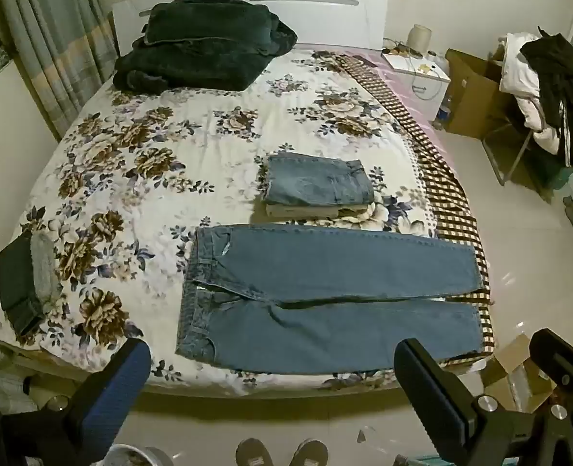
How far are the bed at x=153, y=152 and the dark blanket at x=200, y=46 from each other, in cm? 67 cm
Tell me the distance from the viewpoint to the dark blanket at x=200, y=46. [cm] 121 cm
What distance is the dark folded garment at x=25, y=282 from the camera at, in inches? 24 in
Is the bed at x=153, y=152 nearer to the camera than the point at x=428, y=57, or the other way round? The bed at x=153, y=152
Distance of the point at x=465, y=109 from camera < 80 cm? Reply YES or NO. NO
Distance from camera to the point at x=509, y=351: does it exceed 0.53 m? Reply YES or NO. YES
